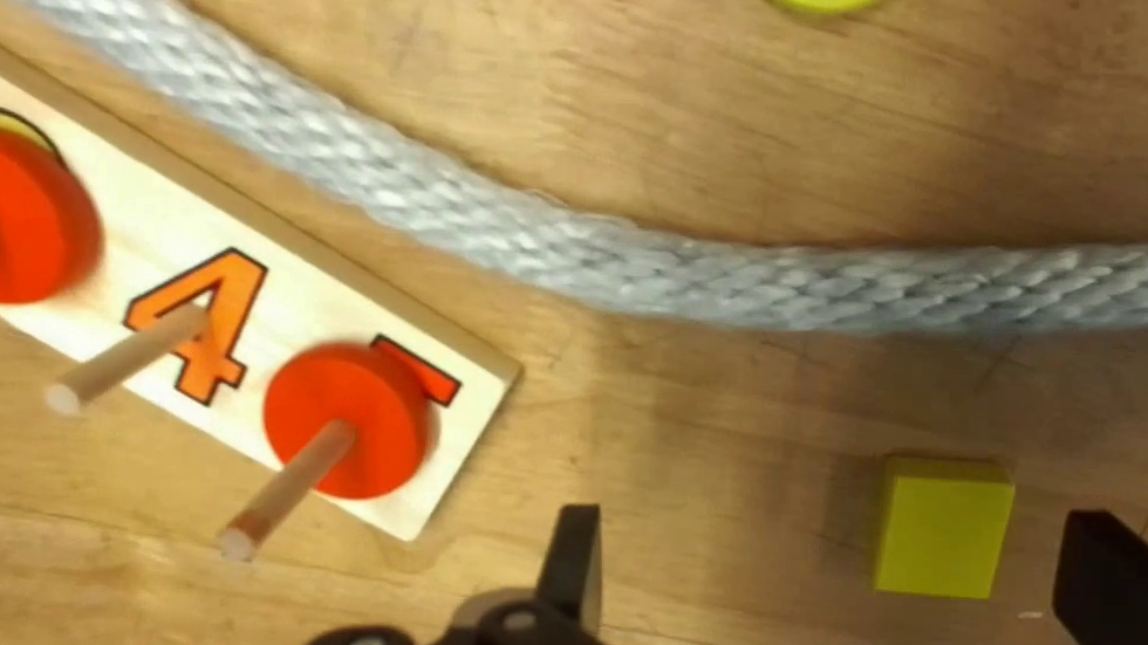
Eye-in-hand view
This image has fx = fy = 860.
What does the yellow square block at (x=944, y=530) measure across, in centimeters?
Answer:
2.8
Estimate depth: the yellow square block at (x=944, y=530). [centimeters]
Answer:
19.4
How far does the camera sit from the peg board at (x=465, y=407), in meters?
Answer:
0.192
